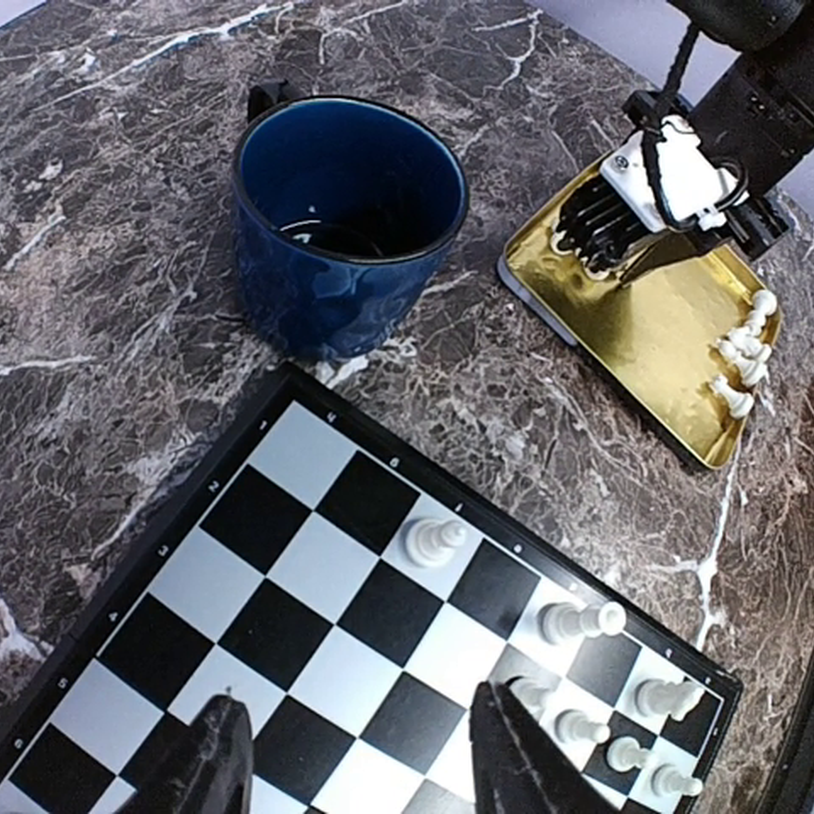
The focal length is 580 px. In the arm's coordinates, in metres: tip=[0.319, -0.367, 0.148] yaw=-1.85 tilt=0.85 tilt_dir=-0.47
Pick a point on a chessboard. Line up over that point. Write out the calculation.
Chessboard: pixel (273, 589)
Spot straight below the gripper: (295, 682)
Gap right in the picture ≈ -0.008 m
Gap up in the picture ≈ 0.035 m
Picture right, in the arm's axes = (cos(yaw), sin(yaw)) = (cos(-1.85), sin(-1.85)) = (-0.276, -0.961)
Picture up, in the arm's axes = (-sin(yaw), cos(yaw)) = (0.961, -0.276)
Move = gap right · picture right + gap up · picture up = -0.008 · (-0.276, -0.961) + 0.035 · (0.961, -0.276) = (0.036, -0.002) m
New position = tip + move = (0.319, -0.367) + (0.036, -0.002) = (0.355, -0.369) m
Distance to move = √(0.036² + (-0.002)²) = 0.036 m
Lined up before moving (within 0.02 m)? 0.036 ≥ 0.02, so no
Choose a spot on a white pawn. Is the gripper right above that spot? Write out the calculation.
White pawn: pixel (563, 623)
Spot straight below the gripper: (295, 682)
Gap right in the picture ≈ 0.106 m
Gap up in the picture ≈ 0.018 m
Picture right, in the arm's axes = (cos(yaw), sin(yaw)) = (cos(-1.85), sin(-1.85)) = (-0.276, -0.961)
Picture up, in the arm's axes = (-sin(yaw), cos(yaw)) = (0.961, -0.276)
Move = gap right · picture right + gap up · picture up = 0.106 · (-0.276, -0.961) + 0.018 · (0.961, -0.276) = (-0.012, -0.107) m
New position = tip + move = (0.319, -0.367) + (-0.012, -0.107) = (0.307, -0.474) m
Distance to move = √((-0.012)² + (-0.107)²) = 0.108 m
Lined up (within 0.02 m)? 0.108 ≥ 0.02, so no
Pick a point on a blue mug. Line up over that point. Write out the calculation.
Blue mug: pixel (350, 190)
Spot straight below the gripper: (295, 682)
Gap right in the picture ≈ 0.018 m
Gap up in the picture ≈ 0.211 m
Picture right, in the arm's axes = (cos(yaw), sin(yaw)) = (cos(-1.85), sin(-1.85)) = (-0.276, -0.961)
Picture up, in the arm's axes = (-sin(yaw), cos(yaw)) = (0.961, -0.276)
Move = gap right · picture right + gap up · picture up = 0.018 · (-0.276, -0.961) + 0.211 · (0.961, -0.276) = (0.198, -0.076) m
New position = tip + move = (0.319, -0.367) + (0.198, -0.076) = (0.517, -0.443) m
Distance to move = √(0.198² + (-0.076)²) = 0.212 m
Lined up before moving (within 0.02 m)? 0.212 ≥ 0.02, so no
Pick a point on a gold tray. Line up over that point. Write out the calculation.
Gold tray: pixel (652, 331)
Spot straight below the gripper: (295, 682)
Gap right in the picture ≈ 0.206 m
Gap up in the picture ≈ 0.178 m
Picture right, in the arm's axes = (cos(yaw), sin(yaw)) = (cos(-1.85), sin(-1.85)) = (-0.276, -0.961)
Picture up, in the arm's axes = (-sin(yaw), cos(yaw)) = (0.961, -0.276)
Move = gap right · picture right + gap up · picture up = 0.206 · (-0.276, -0.961) + 0.178 · (0.961, -0.276) = (0.114, -0.247) m
New position = tip + move = (0.319, -0.367) + (0.114, -0.247) = (0.433, -0.614) m
Distance to move = √(0.114² + (-0.247)²) = 0.272 m
Lined up before moving (within 0.02 m)? 0.272 ≥ 0.02, so no
